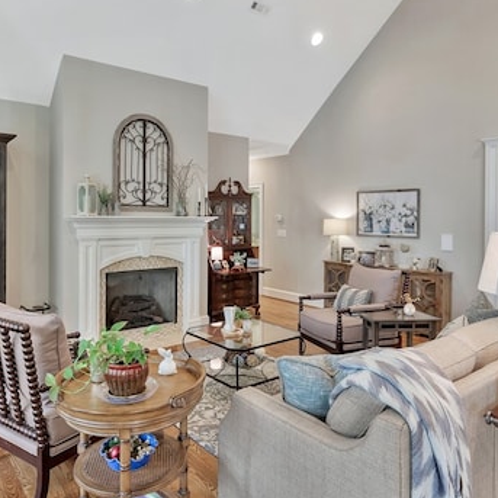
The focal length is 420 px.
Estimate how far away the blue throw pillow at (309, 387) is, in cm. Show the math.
Edges: (320, 354), (320, 419)
Real size ≈ 26.7 cm
Size in the image = 419 - 354 = 65 px
Distance = focal length × real size / size in the image = 420 × 26.7 / 65 = 172.5 cm
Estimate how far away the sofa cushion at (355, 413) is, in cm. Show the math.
Edges: (369, 393), (336, 433)
Real size ≈ 18.8 cm
Size in the image = √((369 - 336)² + (433 - 393)²) = 52 px
Distance = focal length × real size / size in the image = 420 × 18.8 / 52 = 151.8 cm
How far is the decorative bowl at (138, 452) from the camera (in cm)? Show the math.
Edges: (100, 452), (159, 445)
Real size ≈ 27.0 cm
Size in the image = √((159 - 100)² + (452 - 445)²) = 59 px
Distance = focal length × real size / size in the image = 420 × 27.0 / 59 = 192.2 cm
